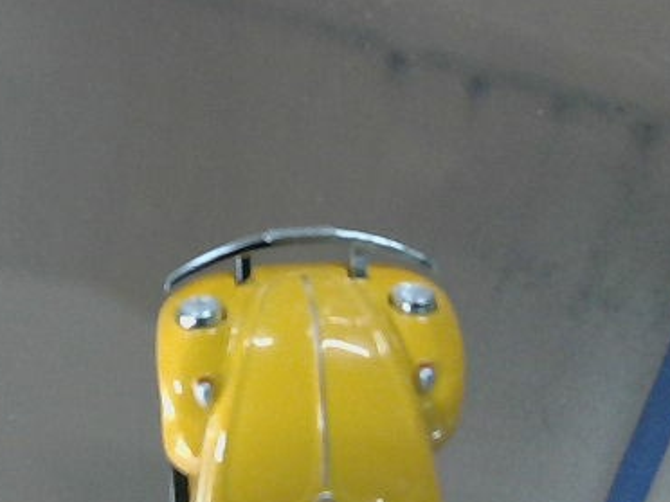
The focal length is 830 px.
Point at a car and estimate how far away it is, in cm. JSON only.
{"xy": [310, 376], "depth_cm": 12.9}
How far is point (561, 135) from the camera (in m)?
0.200
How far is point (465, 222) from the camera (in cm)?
20.4
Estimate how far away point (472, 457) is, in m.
0.218
